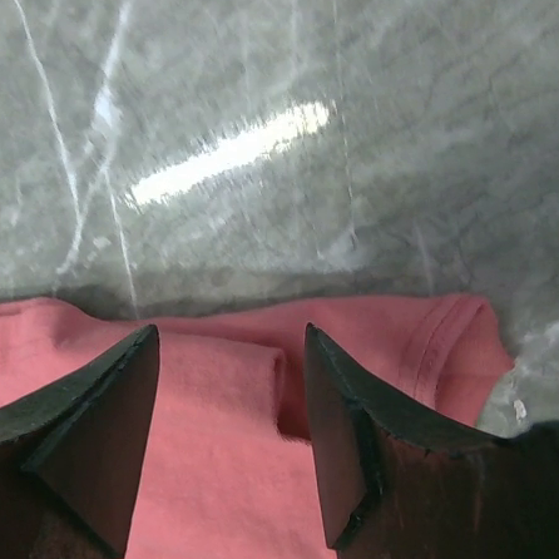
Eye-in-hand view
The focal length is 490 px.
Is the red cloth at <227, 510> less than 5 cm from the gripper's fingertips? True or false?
false
